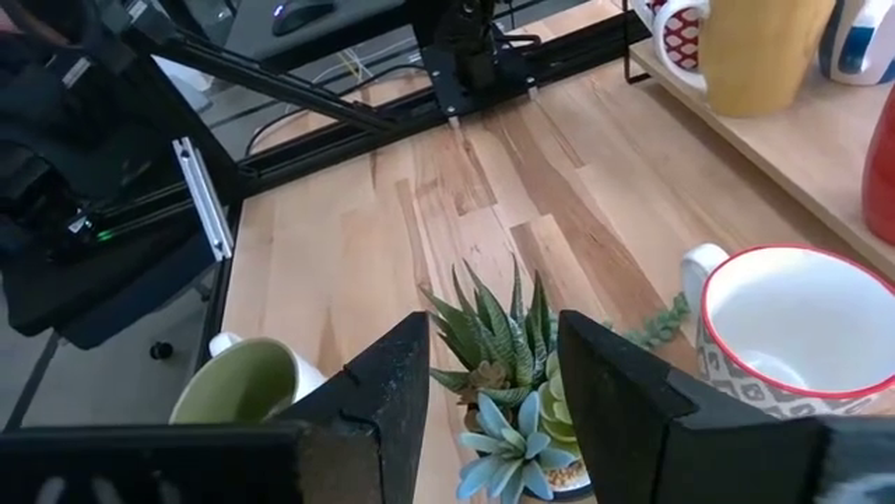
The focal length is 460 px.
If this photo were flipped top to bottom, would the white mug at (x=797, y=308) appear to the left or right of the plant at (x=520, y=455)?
Right
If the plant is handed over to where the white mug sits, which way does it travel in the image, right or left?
Right
